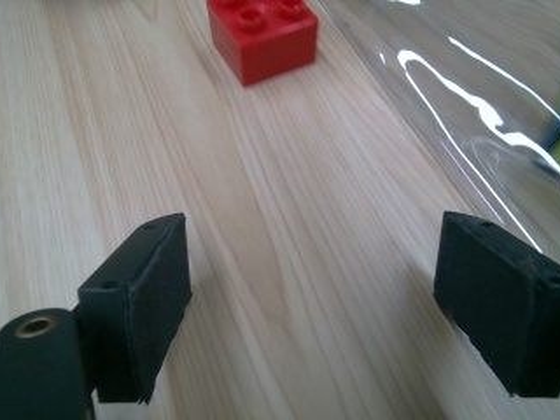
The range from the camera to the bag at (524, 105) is 5.4 in.
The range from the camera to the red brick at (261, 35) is 5.1 in.
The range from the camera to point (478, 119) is 5.3 in.
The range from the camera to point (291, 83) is 5.7 in.
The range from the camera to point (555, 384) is 2.5 in.
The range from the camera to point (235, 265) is 4.3 in.
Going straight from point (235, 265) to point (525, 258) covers 2.8 in.
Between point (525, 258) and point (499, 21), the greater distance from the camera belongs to point (499, 21).
